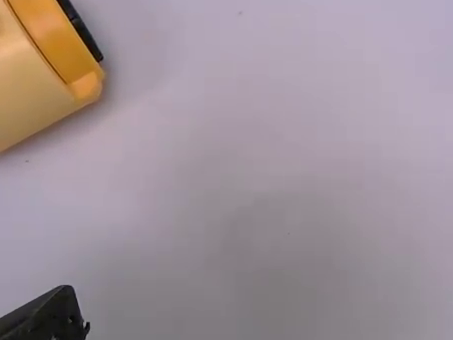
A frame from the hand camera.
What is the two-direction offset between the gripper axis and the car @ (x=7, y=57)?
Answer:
73 mm left; 52 mm up.
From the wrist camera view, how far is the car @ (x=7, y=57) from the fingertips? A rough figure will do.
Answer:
Approximately 98 mm.
